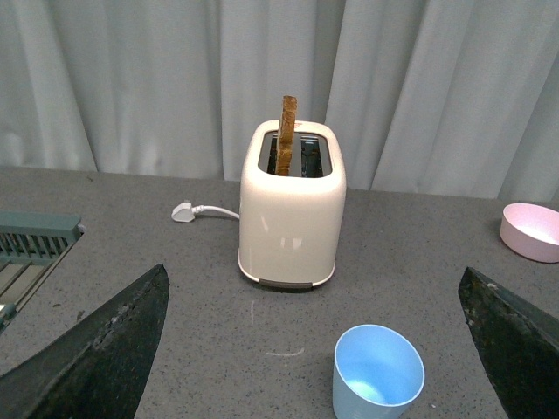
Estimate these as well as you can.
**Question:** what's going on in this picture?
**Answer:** a cream toaster with a slice of bread sticking out sits on a dark grey surface in front of a pale curtain, with a light blue cup, a pink container and part of a grey-green rack around it, and dark gripper fingers at the edges.

**Question:** For this image, is the spot at pixel x=485, y=283 less than 2 in away from the camera?
**Answer:** no

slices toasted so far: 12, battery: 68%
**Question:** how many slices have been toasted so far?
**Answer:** 12 slices have been toasted so far.

**Question:** Tell me: the spot at pixel x=236, y=362 or the grey rack at x=30, y=250, which is nearer the camera?
**Answer:** the spot at pixel x=236, y=362

**Question:** For this photo, is the spot at pixel x=385, y=400 or the spot at pixel x=314, y=258 closer to the camera?
**Answer:** the spot at pixel x=385, y=400

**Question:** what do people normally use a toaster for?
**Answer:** it's used for browning slices of bread.

**Question:** What is the direct line distance between the grey rack at x=30, y=250 and the spot at pixel x=236, y=362 (inches)?
**Answer:** about 17.0 in

